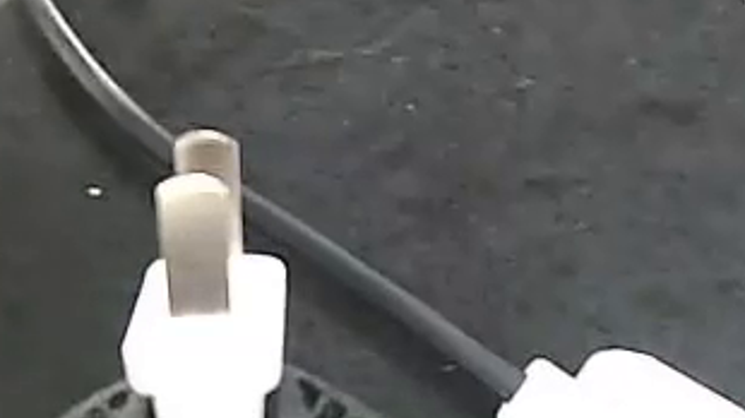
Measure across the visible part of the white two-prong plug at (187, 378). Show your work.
Physical size ~ 1.6 cm
Opposite edges: (126, 375), (277, 383)
Size in the image = sqrt((277 - 126)**2 + (383 - 375)**2) = 151 px
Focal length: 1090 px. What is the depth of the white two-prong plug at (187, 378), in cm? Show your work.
Distance from the camera = focal length * physical size / size in the image = 1090 * 1.6 / 151 = 11.5 cm
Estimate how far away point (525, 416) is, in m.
0.153
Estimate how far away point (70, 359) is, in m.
0.164
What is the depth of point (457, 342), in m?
0.166
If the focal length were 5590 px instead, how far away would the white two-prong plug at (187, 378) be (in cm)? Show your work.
Distance from the camera = focal length * physical size / size in the image = 5590 * 1.6 / 151 = 59.2 cm
